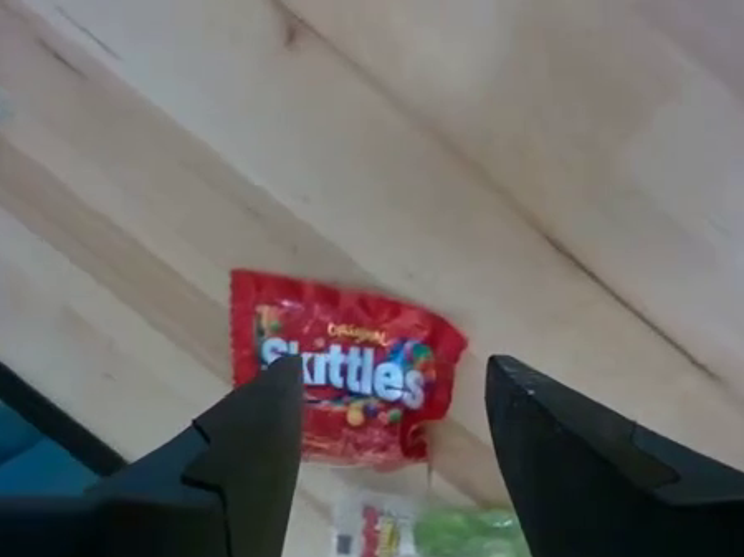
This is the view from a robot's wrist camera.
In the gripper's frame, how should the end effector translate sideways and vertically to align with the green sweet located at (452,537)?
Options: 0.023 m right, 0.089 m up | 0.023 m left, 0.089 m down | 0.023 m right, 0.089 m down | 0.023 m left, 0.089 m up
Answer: 0.023 m right, 0.089 m down
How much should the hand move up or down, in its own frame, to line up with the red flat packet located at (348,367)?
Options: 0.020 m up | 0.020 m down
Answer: 0.020 m down
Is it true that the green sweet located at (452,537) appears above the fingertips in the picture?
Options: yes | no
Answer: no
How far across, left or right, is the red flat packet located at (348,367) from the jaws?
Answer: 0.013 m left
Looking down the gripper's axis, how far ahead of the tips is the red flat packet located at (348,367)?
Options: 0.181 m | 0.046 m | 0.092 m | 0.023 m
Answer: 0.046 m
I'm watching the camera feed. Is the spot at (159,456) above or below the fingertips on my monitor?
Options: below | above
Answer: below
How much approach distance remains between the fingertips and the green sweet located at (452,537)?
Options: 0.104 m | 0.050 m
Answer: 0.050 m
